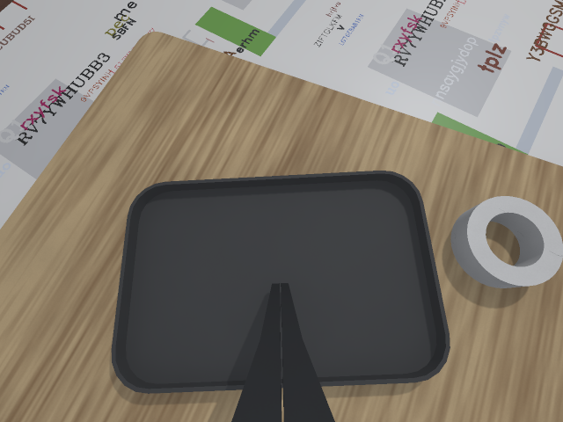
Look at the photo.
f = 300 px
For pixel (252, 32) versus the tray at pixel (259, 241), closer to the camera is the tray at pixel (259, 241).
In this photo, of pixel (123, 53) and pixel (80, 276), the one closer to the camera is pixel (80, 276).
Pixel (324, 36) is at a depth of 25.2 centimeters.
The tray at pixel (259, 241) and pixel (252, 32) are 18.1 centimeters apart.
